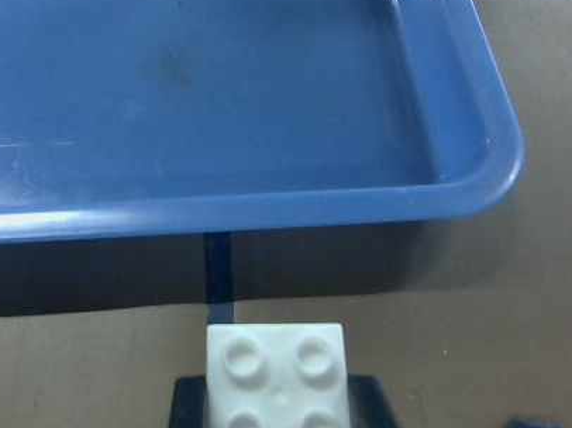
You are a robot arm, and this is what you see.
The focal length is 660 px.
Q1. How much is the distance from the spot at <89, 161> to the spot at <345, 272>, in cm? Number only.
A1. 11.7

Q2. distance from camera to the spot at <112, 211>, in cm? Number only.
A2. 22.5

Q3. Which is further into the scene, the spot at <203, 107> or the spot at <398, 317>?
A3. spot at <203, 107>

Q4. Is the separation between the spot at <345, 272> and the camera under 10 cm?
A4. nope

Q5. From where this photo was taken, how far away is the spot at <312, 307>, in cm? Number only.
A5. 25.2

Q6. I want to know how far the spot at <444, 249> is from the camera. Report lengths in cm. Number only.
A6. 26.9

